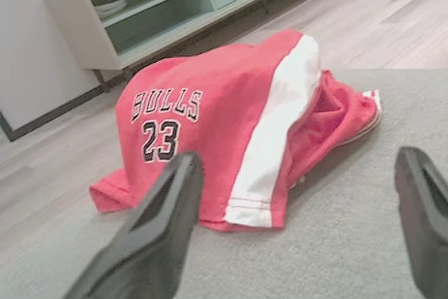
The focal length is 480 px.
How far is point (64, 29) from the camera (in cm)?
209.2
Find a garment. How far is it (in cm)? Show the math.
Location: (241, 104)
Edge pixels: (116, 107), (340, 144)
Size in pixels = √((340 - 116)² + (144 - 107)²) = 227 px
Actual size ≈ 17.7 cm
Depth = focal length × actual size / size in pixels = 480 × 17.7 / 227 = 37.4 cm
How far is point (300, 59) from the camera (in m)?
0.376
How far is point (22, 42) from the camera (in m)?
2.028
